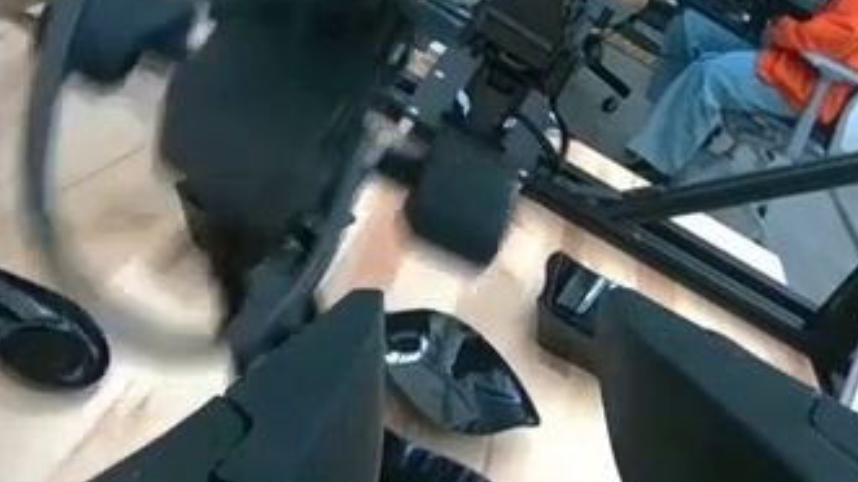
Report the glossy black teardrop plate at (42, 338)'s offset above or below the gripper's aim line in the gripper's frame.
133mm down
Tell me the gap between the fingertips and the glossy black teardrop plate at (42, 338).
319mm
